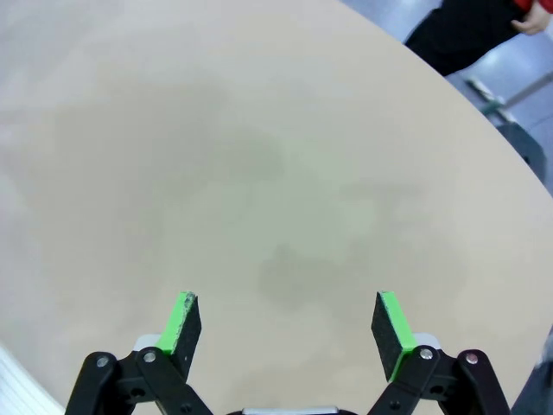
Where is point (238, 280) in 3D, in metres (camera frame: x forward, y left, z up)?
(0.285, 0.037, -0.063)

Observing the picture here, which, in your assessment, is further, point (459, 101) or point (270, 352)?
point (459, 101)

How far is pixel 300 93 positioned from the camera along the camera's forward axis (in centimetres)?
31.7

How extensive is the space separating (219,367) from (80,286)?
161mm

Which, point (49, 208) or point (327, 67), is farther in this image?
point (327, 67)

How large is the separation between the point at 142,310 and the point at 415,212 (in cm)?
29.6

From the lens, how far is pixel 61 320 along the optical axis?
25.9cm

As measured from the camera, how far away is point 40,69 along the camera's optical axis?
11.29 inches

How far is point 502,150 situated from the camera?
1.134 ft

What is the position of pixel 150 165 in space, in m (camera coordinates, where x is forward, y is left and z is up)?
(0.290, 0.125, 0.047)

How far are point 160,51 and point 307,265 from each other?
28.4 centimetres

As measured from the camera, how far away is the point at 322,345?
0.28m

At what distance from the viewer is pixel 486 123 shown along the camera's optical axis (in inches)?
13.71

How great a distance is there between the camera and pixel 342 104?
1.054 ft

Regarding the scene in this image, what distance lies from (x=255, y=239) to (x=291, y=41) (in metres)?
0.23

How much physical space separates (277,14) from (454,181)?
29.2 centimetres

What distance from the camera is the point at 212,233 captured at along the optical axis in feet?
0.95

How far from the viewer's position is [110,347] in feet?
0.86

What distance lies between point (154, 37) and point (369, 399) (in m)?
0.47

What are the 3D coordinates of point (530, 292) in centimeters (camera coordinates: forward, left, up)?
(32.1, -34.8, -10.9)

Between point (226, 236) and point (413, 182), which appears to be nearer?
point (226, 236)
